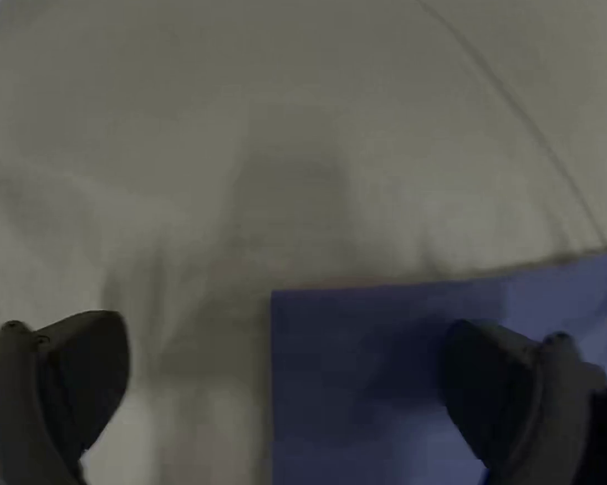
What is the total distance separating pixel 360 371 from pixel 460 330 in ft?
0.12

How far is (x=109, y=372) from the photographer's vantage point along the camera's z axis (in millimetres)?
77

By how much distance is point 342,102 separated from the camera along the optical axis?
15.7cm

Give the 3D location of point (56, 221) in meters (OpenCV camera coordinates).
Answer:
(-0.131, -0.005, 0.135)

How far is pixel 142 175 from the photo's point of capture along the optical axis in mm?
144

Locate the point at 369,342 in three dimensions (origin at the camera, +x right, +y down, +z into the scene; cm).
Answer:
(2.3, 3.5, 10.6)

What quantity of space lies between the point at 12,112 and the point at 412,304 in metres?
0.31

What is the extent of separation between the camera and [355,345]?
106 millimetres

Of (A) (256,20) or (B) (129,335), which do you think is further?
(A) (256,20)

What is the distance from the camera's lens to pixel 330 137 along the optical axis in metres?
0.15

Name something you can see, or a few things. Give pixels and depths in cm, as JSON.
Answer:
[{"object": "shirt", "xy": [386, 385], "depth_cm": 10.1}]

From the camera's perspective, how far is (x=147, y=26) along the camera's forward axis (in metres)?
0.20

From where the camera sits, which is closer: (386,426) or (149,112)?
(386,426)

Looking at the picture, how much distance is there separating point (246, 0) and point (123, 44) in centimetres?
11.3

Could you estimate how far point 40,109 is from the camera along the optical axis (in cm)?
16.8

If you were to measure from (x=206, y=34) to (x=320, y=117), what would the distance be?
12.5 centimetres

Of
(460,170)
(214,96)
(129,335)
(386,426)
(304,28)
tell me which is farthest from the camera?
(304,28)

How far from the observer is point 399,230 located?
0.13m
